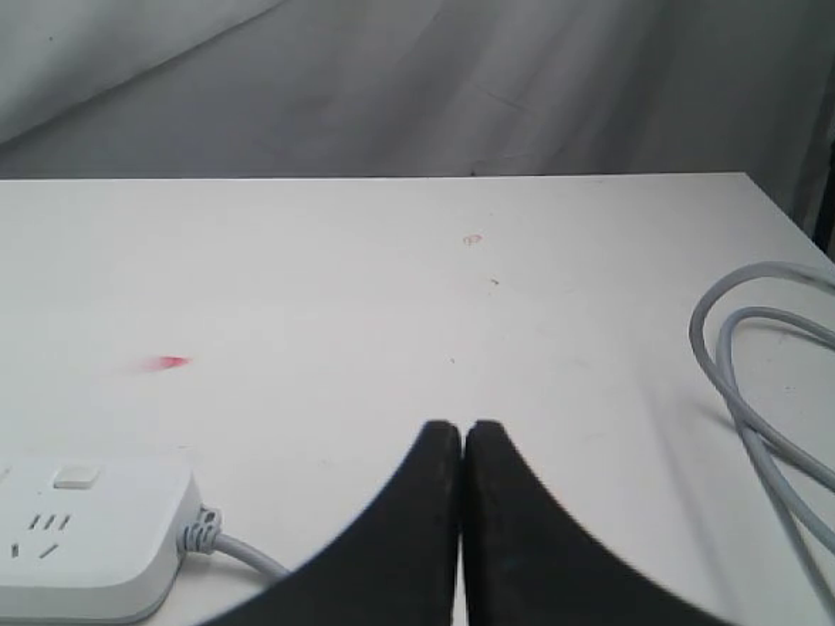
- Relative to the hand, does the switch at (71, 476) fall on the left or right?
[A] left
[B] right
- [A] left
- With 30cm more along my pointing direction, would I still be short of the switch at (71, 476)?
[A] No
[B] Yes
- [A] No
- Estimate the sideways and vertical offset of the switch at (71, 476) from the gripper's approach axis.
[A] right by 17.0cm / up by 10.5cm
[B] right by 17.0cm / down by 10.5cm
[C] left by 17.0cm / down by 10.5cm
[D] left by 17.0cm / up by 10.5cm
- [C] left by 17.0cm / down by 10.5cm
